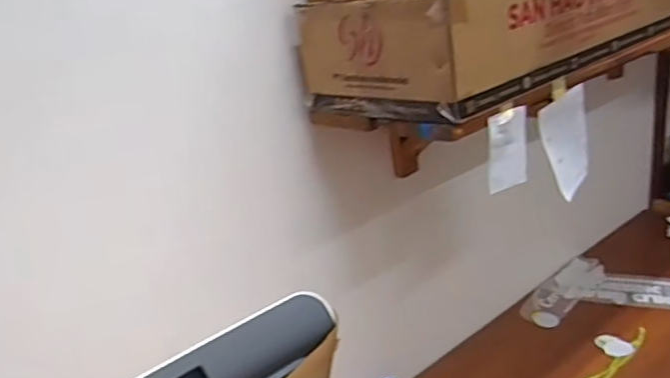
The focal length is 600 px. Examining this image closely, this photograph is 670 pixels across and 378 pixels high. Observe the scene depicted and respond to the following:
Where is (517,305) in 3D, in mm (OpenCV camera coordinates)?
(447, 287, 1464)

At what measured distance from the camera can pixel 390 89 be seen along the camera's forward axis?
0.803 m

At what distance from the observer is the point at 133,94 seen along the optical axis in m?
0.786

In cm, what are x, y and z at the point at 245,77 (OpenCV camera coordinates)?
(-12.9, -15.9, 88.0)

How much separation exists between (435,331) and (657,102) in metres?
0.994

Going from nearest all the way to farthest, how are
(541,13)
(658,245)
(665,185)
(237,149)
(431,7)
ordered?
(431,7), (541,13), (237,149), (658,245), (665,185)

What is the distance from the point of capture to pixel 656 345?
1275 mm

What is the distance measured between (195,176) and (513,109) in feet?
1.472

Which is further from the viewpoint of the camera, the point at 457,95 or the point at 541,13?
the point at 541,13

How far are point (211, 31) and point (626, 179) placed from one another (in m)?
1.353

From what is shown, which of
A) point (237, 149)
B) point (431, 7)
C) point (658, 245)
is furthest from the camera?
point (658, 245)

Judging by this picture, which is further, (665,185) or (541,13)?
(665,185)

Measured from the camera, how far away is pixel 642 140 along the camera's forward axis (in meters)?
1.751

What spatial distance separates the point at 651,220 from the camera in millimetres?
1763

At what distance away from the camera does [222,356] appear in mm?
542

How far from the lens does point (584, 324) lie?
1.364 m

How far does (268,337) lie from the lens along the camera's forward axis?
566mm

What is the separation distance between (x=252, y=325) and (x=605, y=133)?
1.396 m

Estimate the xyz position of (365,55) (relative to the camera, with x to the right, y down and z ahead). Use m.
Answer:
(0.041, -0.176, 0.815)

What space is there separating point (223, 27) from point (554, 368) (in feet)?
3.128

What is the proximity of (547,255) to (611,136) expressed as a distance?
0.397 meters

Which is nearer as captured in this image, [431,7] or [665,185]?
[431,7]

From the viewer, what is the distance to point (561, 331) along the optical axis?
1359 mm
